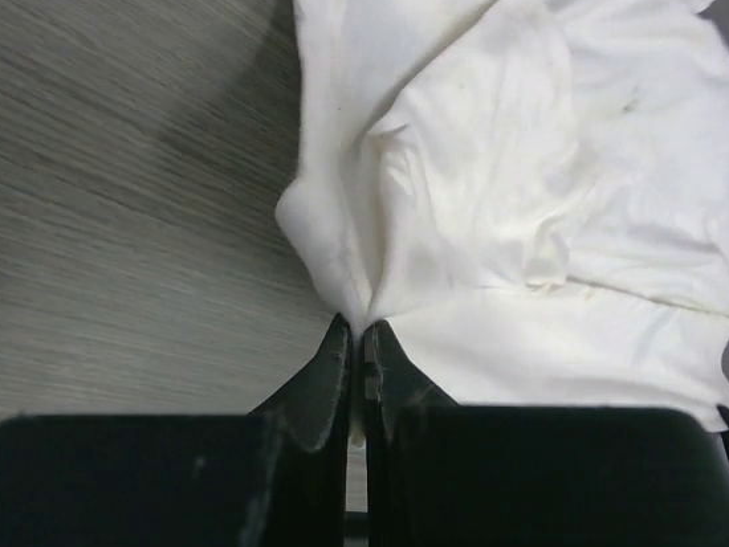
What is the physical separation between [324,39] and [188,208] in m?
0.095

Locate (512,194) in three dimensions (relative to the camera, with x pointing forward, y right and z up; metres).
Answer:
(0.312, 0.089, 0.048)

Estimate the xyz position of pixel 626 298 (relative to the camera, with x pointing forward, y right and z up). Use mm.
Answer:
(420, 214, -21)

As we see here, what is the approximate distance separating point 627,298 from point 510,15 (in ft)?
0.844

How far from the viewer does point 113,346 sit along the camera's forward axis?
223mm

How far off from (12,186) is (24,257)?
0.027 m

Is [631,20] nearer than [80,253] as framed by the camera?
No

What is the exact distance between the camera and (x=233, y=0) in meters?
0.207

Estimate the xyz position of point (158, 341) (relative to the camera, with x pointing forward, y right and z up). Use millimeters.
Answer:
(233, -92, -30)

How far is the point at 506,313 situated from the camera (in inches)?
13.44

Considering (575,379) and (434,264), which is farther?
(575,379)

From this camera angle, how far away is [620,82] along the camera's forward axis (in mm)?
347

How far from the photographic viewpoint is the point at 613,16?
32.0 cm

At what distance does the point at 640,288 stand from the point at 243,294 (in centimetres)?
33.7

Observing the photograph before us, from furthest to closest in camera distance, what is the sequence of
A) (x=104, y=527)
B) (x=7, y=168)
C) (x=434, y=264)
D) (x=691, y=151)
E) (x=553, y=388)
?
(x=691, y=151)
(x=553, y=388)
(x=434, y=264)
(x=7, y=168)
(x=104, y=527)

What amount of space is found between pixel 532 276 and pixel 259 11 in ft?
0.750

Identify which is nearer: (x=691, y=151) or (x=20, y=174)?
(x=20, y=174)

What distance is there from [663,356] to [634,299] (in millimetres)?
94

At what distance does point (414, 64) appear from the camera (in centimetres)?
25.7

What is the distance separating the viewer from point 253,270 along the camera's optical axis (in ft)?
0.815

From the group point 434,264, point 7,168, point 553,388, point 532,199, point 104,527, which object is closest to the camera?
point 104,527

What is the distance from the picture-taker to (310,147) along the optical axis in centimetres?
22.4

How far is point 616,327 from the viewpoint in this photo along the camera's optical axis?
422 mm
